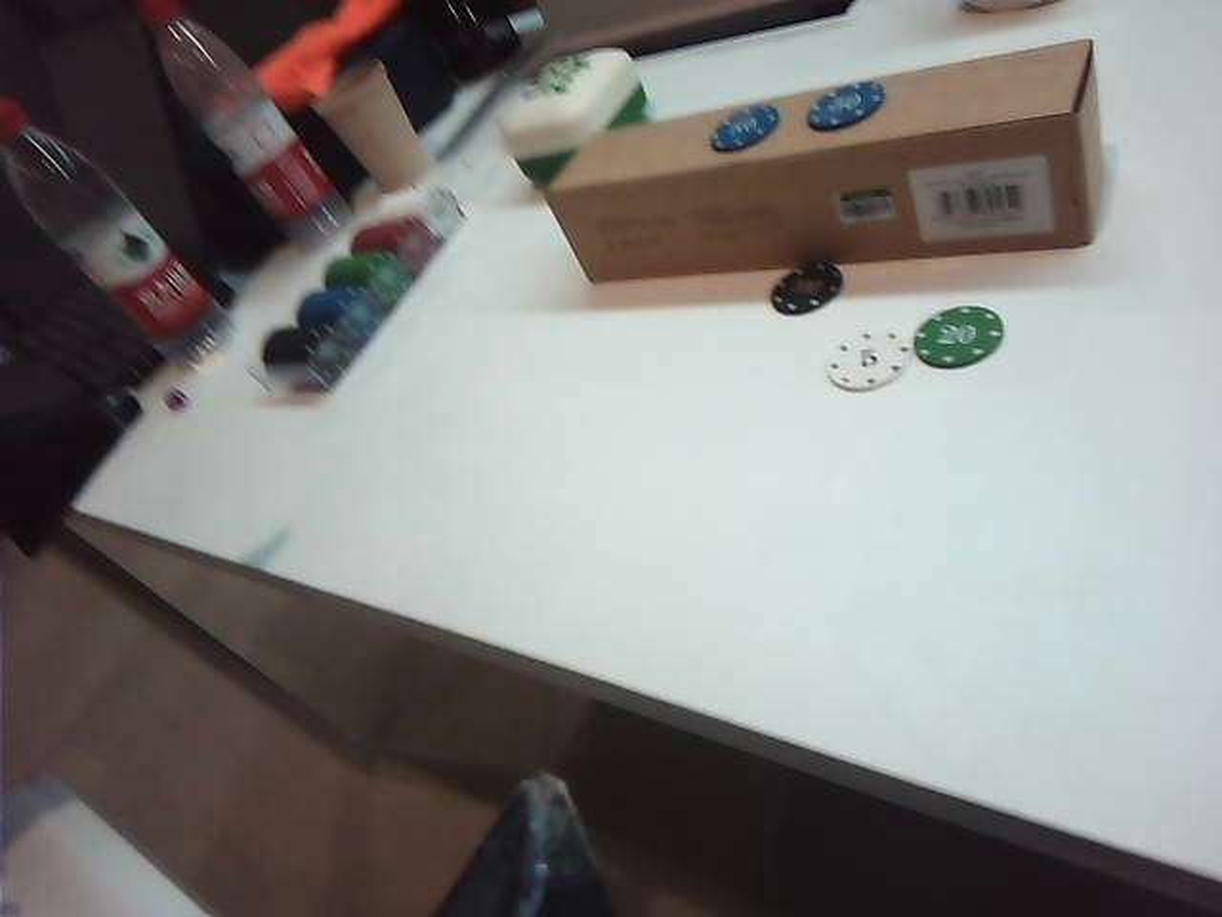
If an object sitting exactly at the photo's centre swapped places with the white chip at (871, 358), which way would that object move, left or right? right
Hit the black poker chip at (804, 287) sideways toward the nearest side edge of the frame. Which way is that, left or right? right
